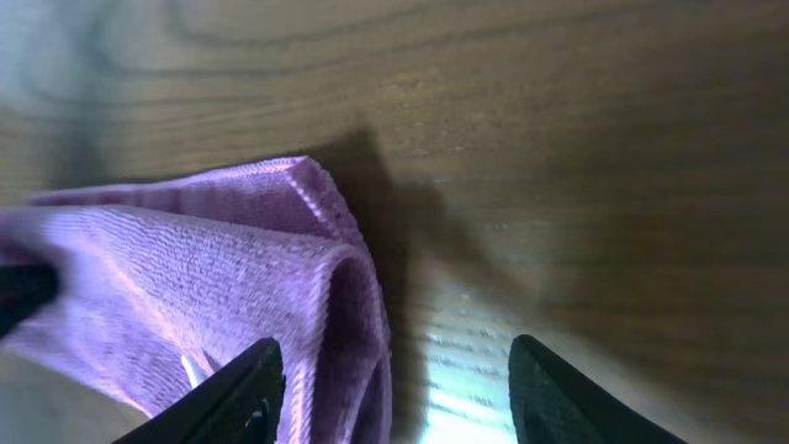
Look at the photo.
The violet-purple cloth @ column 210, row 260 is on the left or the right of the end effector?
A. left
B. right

A. left

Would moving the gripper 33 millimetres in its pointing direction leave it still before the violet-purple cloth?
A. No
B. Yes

B. Yes

